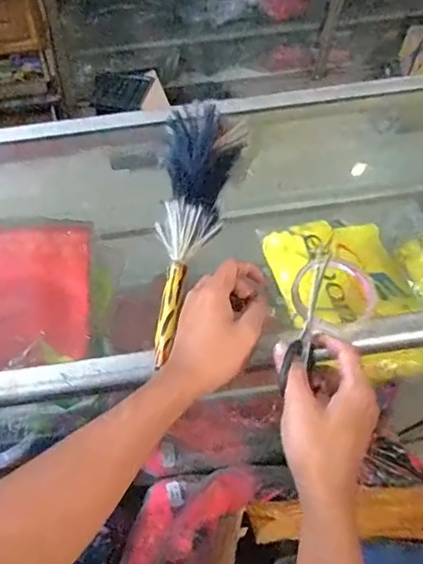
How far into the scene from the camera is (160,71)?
1896 millimetres

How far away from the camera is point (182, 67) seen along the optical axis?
1.939 m

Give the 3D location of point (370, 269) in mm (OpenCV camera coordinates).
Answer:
(246, -17, 842)

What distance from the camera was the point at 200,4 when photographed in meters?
1.758

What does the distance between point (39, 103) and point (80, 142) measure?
50.4 cm

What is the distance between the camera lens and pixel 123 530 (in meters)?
1.160

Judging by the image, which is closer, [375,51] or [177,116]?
[177,116]

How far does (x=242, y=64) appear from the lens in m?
1.992

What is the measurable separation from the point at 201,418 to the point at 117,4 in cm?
134.9

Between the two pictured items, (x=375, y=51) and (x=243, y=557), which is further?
(x=375, y=51)

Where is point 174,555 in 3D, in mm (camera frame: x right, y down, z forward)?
(-84, 595, 1073)

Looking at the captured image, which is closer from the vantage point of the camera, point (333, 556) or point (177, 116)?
point (333, 556)

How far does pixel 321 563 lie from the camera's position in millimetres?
405

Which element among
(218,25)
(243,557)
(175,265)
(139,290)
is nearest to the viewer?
(175,265)

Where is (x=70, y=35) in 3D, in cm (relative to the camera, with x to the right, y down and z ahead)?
(-47.9, -82.1, 167.2)

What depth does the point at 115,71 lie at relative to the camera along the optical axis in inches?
70.67

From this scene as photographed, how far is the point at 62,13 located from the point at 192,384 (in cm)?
157.6

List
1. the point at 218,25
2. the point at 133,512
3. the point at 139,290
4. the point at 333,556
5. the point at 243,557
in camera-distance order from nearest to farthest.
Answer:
the point at 333,556
the point at 243,557
the point at 139,290
the point at 133,512
the point at 218,25

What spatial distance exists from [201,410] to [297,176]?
24.32 inches

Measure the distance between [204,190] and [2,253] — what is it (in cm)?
33.4

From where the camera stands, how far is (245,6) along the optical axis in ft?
5.977

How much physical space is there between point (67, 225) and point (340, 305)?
43.7 cm

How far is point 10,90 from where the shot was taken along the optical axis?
5.594ft
